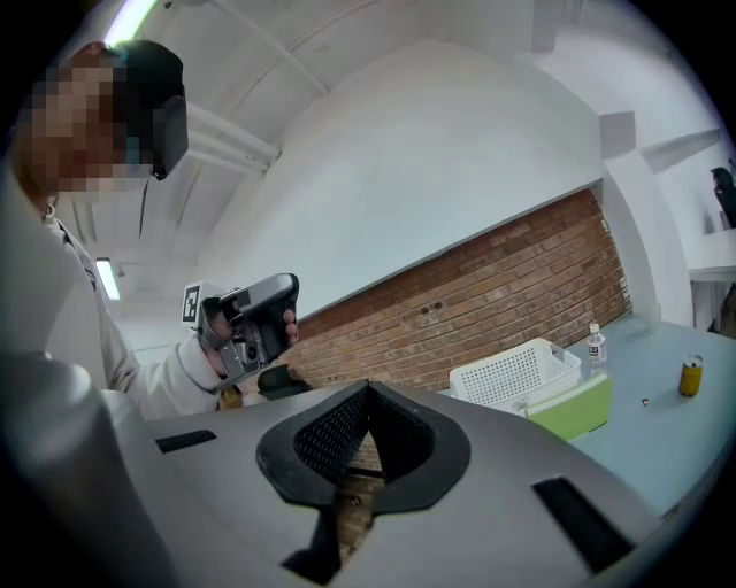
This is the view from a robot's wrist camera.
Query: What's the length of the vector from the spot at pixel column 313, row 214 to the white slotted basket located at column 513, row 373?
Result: About 118.8cm
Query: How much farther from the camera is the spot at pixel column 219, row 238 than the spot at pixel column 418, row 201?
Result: About 87.1cm
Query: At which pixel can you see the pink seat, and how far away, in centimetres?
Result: Not in the image
